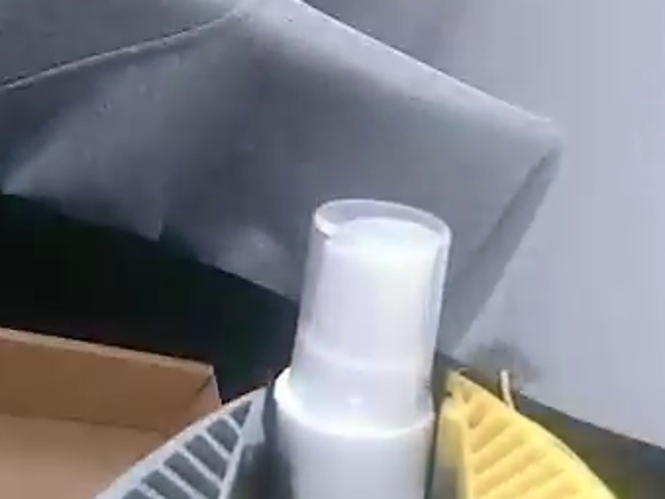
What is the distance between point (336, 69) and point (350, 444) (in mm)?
354

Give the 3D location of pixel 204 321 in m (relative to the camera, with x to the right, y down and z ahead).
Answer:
(-0.080, 0.045, 0.564)

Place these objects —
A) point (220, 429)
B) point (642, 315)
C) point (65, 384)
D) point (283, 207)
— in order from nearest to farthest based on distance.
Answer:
point (220, 429), point (65, 384), point (283, 207), point (642, 315)

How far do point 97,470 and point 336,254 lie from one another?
349 mm

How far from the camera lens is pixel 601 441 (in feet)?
2.31

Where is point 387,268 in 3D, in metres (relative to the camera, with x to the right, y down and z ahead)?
(0.008, 0.003, 0.122)

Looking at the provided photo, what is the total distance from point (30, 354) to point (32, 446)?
1.88 inches

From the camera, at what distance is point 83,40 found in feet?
1.50

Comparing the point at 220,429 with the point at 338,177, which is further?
the point at 338,177

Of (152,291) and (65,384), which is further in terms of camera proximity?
(152,291)

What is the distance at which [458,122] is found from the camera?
481mm

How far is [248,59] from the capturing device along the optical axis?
0.46m

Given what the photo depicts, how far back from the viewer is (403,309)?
12.4 cm

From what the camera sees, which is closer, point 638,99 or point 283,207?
point 283,207

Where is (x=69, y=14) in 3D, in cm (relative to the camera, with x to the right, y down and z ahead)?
(-12.9, -11.5, 44.8)

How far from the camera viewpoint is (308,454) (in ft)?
0.42

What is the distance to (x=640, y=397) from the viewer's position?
972 mm

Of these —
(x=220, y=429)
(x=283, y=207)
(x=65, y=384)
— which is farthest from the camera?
(x=283, y=207)

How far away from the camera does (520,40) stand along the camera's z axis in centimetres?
128.5

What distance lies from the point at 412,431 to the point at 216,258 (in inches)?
17.79

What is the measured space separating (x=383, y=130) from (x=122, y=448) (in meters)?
0.21

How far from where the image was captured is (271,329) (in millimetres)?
589
